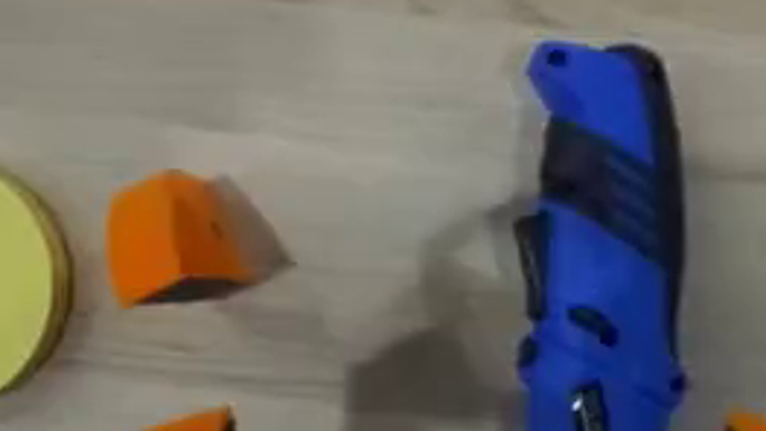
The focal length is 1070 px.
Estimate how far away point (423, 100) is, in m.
0.374
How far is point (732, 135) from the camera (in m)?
0.372
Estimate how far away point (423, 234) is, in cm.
37.8
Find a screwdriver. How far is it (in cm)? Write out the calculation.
Pixel: (598, 345)
Edge pixels: (522, 382), (682, 382)
Size in the image = 682 - 522 = 160 px
Physical size ≈ 5.2 cm
Depth = focal length · physical size / size in the image = 1070 · 5.2 / 160 = 34.8 cm
